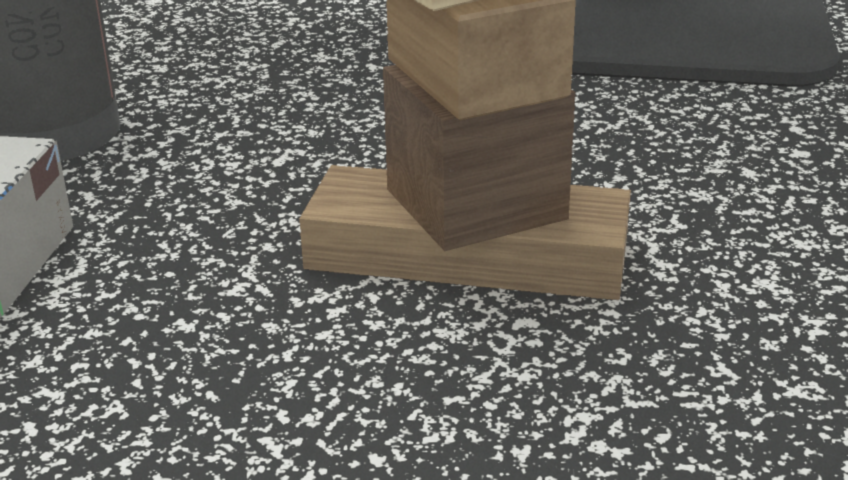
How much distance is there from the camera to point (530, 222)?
40.8 cm

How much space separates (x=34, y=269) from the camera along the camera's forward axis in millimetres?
429

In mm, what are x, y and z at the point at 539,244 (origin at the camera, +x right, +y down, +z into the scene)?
(39, 2, 405)

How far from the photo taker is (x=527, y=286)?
41.5cm

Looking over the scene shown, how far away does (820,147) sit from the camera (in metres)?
0.51

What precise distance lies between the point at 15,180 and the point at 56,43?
0.10 meters

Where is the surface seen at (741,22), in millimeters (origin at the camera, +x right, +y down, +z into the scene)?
(163, -112, 608)

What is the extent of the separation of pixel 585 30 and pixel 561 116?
0.22 meters

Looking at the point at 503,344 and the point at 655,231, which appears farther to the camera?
the point at 655,231

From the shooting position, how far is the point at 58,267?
435mm

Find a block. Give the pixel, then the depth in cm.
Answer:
[476,164], 38.7 cm

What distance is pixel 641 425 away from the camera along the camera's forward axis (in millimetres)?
354

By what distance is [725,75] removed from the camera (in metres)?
0.56

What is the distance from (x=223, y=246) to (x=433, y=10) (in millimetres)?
138

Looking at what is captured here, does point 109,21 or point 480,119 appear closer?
point 480,119

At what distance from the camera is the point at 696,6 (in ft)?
2.06

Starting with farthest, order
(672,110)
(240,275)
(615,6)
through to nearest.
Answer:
(615,6)
(672,110)
(240,275)

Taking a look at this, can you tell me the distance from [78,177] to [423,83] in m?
0.18
